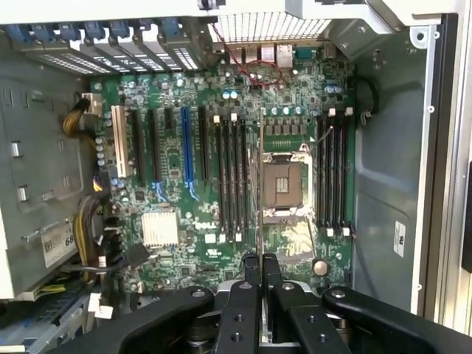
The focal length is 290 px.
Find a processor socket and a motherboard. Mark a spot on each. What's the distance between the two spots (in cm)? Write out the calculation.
Processor socket: at (284, 188), depth ~ 36.6 cm
Motherboard: at (178, 244), depth ~ 37.8 cm
Gap in the image plane ~ 15.5 cm
Depth gap = 37.8 - 36.6 = 1.2 cm
Distance = sqrt(gap in the image plane**2 + depth gap**2) = sqrt(15.5**2 + 1.2**2) = 15.5 cm
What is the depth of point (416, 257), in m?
0.223
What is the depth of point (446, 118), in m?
0.205
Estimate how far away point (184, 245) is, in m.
0.382
